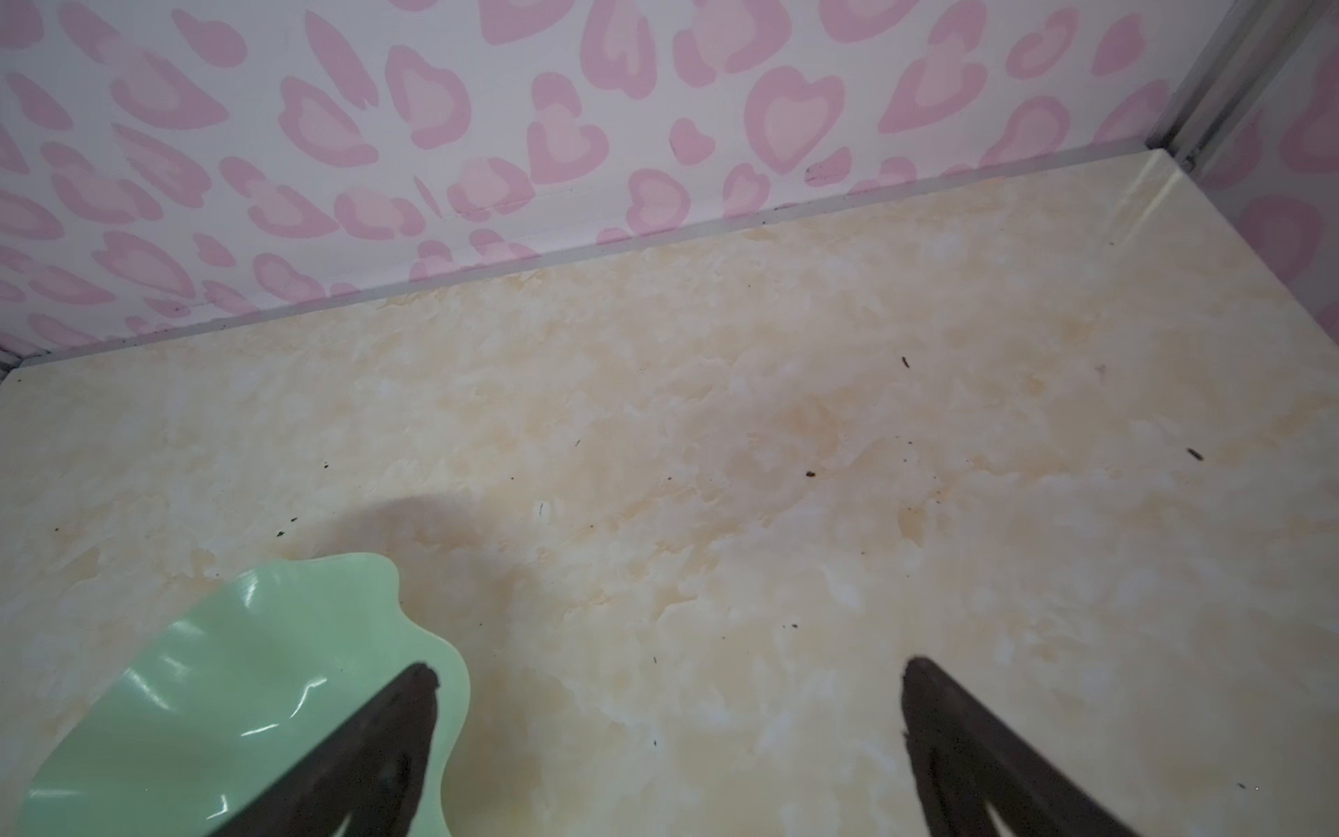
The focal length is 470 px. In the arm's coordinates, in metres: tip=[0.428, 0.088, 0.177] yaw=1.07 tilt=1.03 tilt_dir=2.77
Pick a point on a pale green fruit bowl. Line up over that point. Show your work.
Pale green fruit bowl: at (258, 672)
Spot straight below the gripper: (732, 707)
Offset right in the picture ≈ -0.259 m
Offset up in the picture ≈ 0.018 m
Picture right, in the arm's axes = (cos(yaw), sin(yaw)) = (cos(1.07), sin(1.07)) = (0.480, 0.877)
Picture up, in the arm's axes = (-sin(yaw), cos(yaw)) = (-0.877, 0.480)
Move = offset right * picture right + offset up * picture up = -0.259 * (0.480, 0.877) + 0.018 * (-0.877, 0.480) = (-0.140, -0.219) m
New position = tip + move = (0.428, 0.088) + (-0.140, -0.219) = (0.288, -0.131) m
Distance to move = sqrt((-0.140)^2 + (-0.219)^2) = 0.260 m
Already lined up (within 0.02 m)? 0.260 >= 0.02, so no
